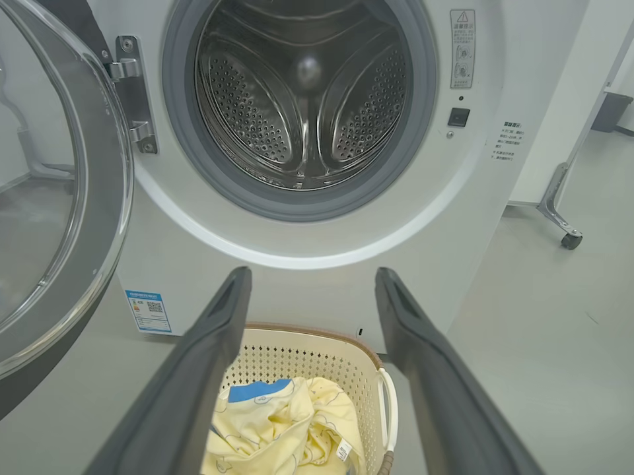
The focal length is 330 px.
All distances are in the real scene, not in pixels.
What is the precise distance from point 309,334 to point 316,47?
0.414 metres

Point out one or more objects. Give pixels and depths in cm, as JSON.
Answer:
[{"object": "cream basket", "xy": [299, 349], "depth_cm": 53.8}, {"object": "white washing machine", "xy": [314, 278], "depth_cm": 52.7}, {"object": "steel drum", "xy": [304, 92], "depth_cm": 43.3}, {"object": "pale yellow clothes", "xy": [279, 421], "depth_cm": 41.9}]

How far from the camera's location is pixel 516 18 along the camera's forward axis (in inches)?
12.63

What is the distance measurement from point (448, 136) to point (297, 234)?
0.251m

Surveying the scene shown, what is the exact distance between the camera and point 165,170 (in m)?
0.444

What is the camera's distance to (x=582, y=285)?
0.908 metres

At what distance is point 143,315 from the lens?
59.6 centimetres

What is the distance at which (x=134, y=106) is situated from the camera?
388mm

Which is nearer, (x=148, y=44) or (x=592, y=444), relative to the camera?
(x=148, y=44)

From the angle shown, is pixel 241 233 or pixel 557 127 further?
pixel 557 127

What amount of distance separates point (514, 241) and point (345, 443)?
36.89 inches

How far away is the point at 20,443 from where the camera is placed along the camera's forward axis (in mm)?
466

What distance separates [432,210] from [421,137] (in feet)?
0.338

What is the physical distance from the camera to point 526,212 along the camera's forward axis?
4.162ft

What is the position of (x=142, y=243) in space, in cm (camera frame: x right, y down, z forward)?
(-27.3, 1.0, 49.9)

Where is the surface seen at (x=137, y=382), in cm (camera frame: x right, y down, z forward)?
(-31.5, 25.6, 56.4)

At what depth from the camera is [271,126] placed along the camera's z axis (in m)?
0.455
